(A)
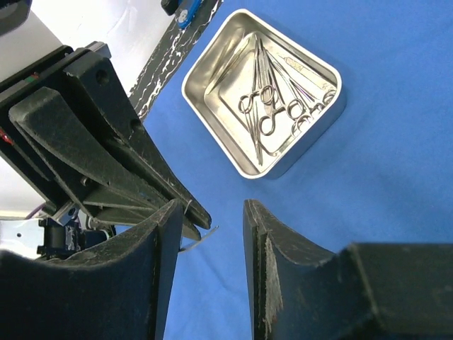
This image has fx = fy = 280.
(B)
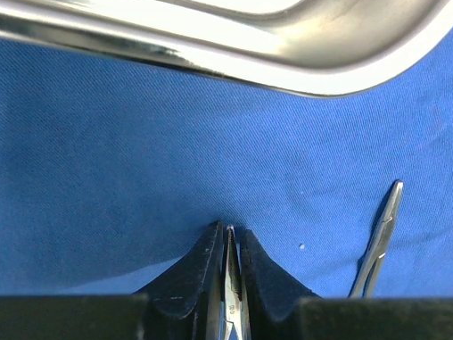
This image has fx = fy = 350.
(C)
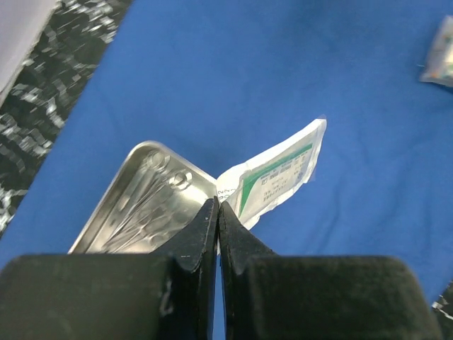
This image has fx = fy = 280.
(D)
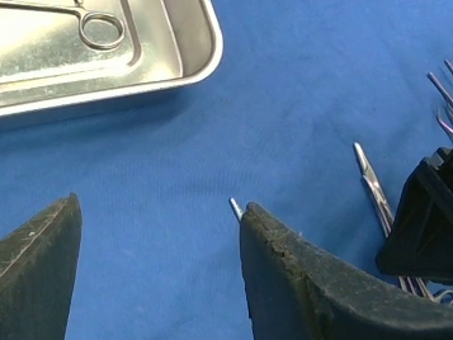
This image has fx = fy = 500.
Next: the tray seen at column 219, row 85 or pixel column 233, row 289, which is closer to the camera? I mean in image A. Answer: Pixel column 233, row 289
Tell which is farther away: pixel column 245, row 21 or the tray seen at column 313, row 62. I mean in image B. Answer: Pixel column 245, row 21
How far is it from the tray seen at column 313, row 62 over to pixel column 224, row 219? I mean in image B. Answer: 8.1 cm
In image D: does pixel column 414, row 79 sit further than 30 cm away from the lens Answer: Yes
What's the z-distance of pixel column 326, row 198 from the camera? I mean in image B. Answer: 14.5 cm
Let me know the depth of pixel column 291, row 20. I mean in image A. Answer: 39.8 cm
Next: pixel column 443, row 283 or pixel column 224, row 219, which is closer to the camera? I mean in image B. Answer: Pixel column 224, row 219
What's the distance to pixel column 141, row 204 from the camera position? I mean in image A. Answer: 17.2 cm
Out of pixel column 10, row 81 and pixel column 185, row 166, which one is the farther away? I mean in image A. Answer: Pixel column 185, row 166
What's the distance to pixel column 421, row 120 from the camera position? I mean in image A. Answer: 27.2 cm
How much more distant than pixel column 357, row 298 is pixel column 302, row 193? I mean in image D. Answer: 24.4 cm
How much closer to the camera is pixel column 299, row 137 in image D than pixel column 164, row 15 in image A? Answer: 28.4 cm
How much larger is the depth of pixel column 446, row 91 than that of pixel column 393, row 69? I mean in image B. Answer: 6.1 cm
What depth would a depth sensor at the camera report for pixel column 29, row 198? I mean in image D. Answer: 25.8 cm
